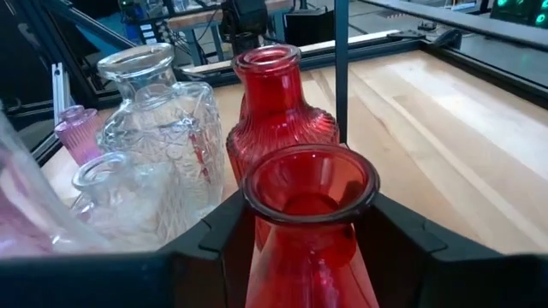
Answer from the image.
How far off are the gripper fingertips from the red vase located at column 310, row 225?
Something like 0.032 meters.
